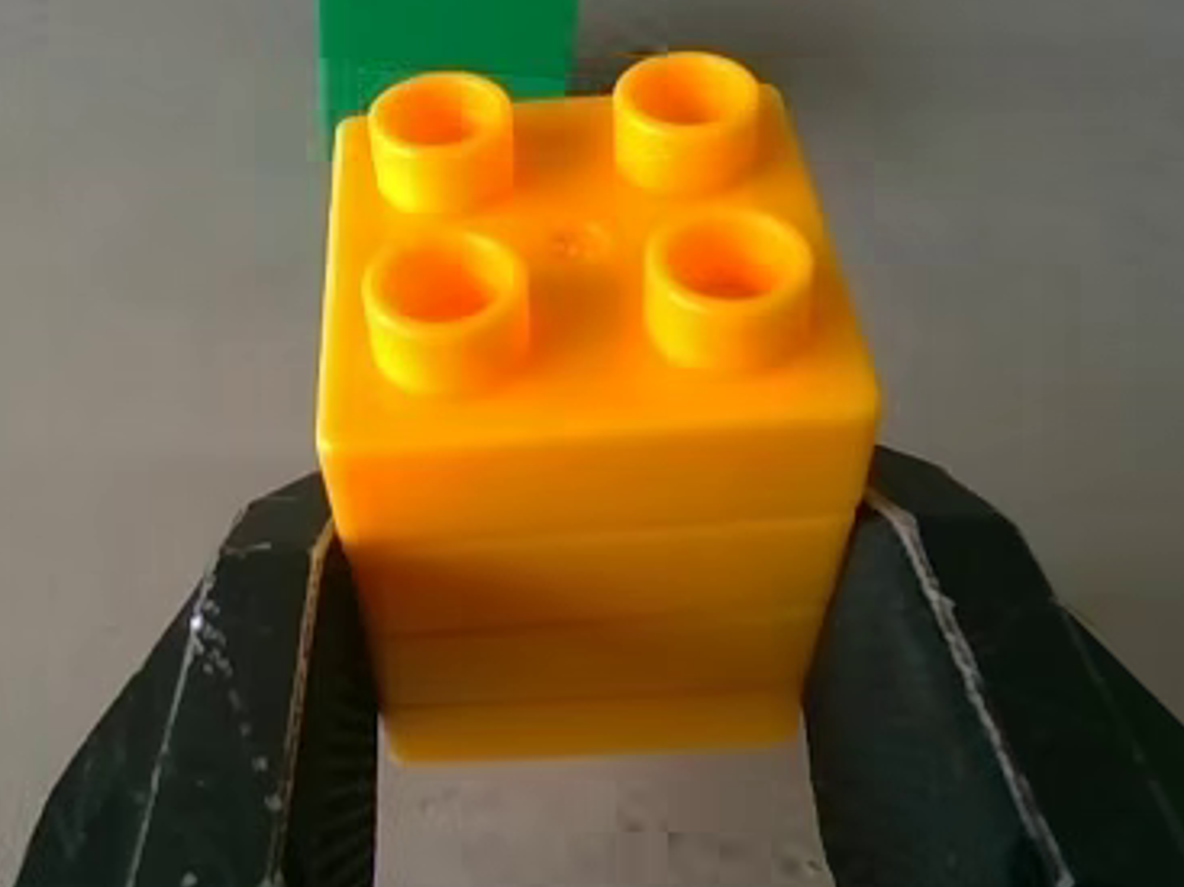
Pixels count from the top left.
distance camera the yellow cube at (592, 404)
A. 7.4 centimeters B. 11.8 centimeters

A. 7.4 centimeters

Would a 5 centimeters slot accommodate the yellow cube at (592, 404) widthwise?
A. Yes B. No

A. Yes

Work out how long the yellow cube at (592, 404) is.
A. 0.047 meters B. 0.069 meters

A. 0.047 meters

